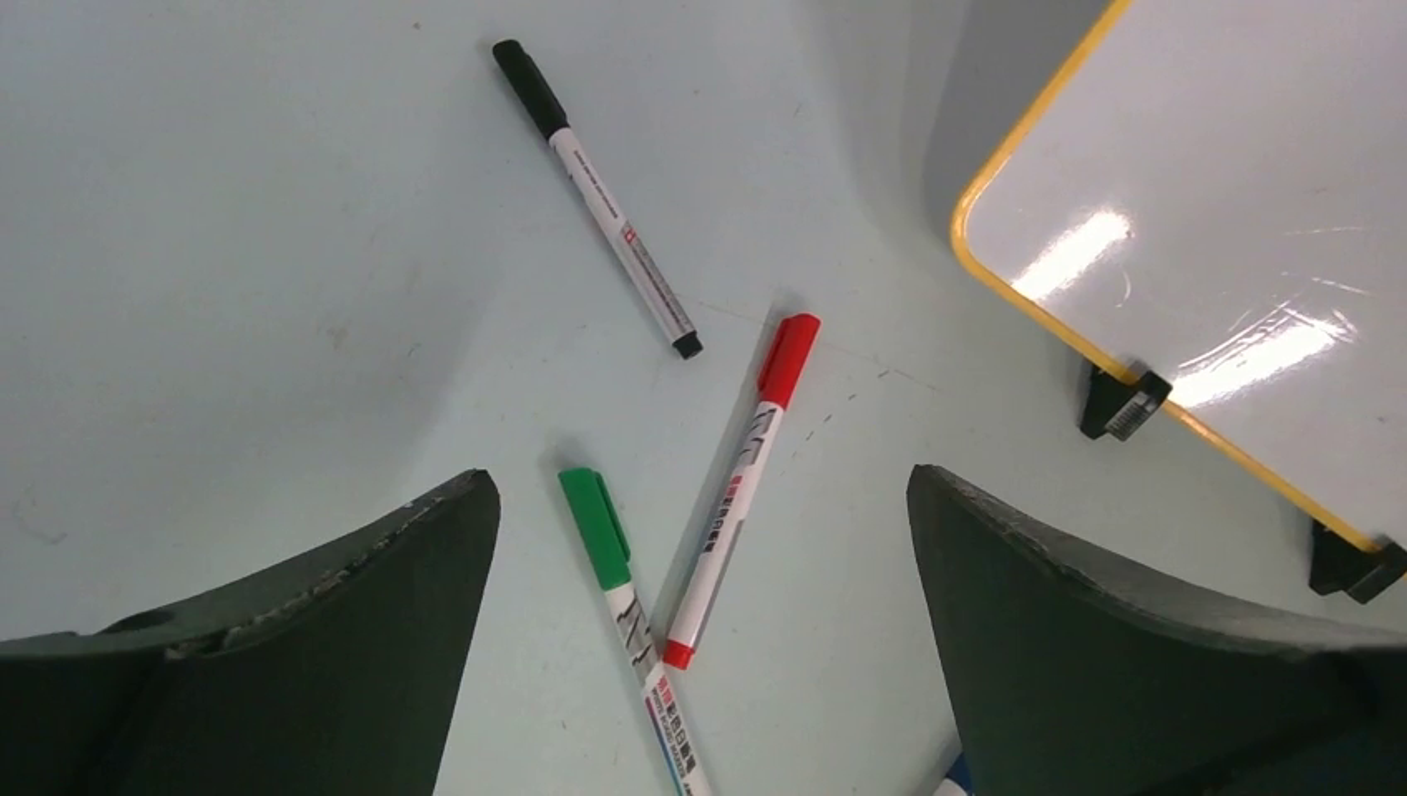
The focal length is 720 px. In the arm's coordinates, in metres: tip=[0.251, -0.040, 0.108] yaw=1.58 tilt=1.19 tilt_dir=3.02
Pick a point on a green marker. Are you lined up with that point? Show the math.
Green marker: at (623, 614)
Spot straight below the gripper: (614, 538)
Gap right in the picture: about 0.004 m
Gap up in the picture: about -0.024 m
Picture right, in the arm's axes = (cos(yaw), sin(yaw)) = (cos(1.58), sin(1.58)) = (-0.009, 1.000)
Picture up, in the arm's axes = (-sin(yaw), cos(yaw)) = (-1.000, -0.009)
Move = gap right * picture right + gap up * picture up = 0.004 * (-0.009, 1.000) + (-0.024) * (-1.000, -0.009) = (0.024, 0.004) m
New position = tip + move = (0.251, -0.040) + (0.024, 0.004) = (0.275, -0.036) m
Distance to move = sqrt(0.024^2 + 0.004^2) = 0.024 m
Lined up (within 0.02 m)? 0.024 >= 0.02, so no
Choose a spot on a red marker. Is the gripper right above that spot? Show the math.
Red marker: at (739, 490)
Spot straight below the gripper: (614, 538)
Gap right in the picture: about 0.044 m
Gap up in the picture: about 0.019 m
Picture right, in the arm's axes = (cos(yaw), sin(yaw)) = (cos(1.58), sin(1.58)) = (-0.009, 1.000)
Picture up, in the arm's axes = (-sin(yaw), cos(yaw)) = (-1.000, -0.009)
Move = gap right * picture right + gap up * picture up = 0.044 * (-0.009, 1.000) + 0.019 * (-1.000, -0.009) = (-0.019, 0.044) m
New position = tip + move = (0.251, -0.040) + (-0.019, 0.044) = (0.232, 0.004) m
Distance to move = sqrt((-0.019)^2 + 0.044^2) = 0.048 m
Lined up (within 0.02 m)? 0.048 >= 0.02, so no
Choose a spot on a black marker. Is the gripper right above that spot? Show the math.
Black marker: at (598, 199)
Spot straight below the gripper: (614, 538)
Gap right in the picture: about -0.011 m
Gap up in the picture: about 0.124 m
Picture right, in the arm's axes = (cos(yaw), sin(yaw)) = (cos(1.58), sin(1.58)) = (-0.009, 1.000)
Picture up, in the arm's axes = (-sin(yaw), cos(yaw)) = (-1.000, -0.009)
Move = gap right * picture right + gap up * picture up = -0.011 * (-0.009, 1.000) + 0.124 * (-1.000, -0.009) = (-0.124, -0.012) m
New position = tip + move = (0.251, -0.040) + (-0.124, -0.012) = (0.127, -0.052) m
Distance to move = sqrt((-0.124)^2 + (-0.012)^2) = 0.125 m
Lined up (within 0.02 m)? 0.125 >= 0.02, so no
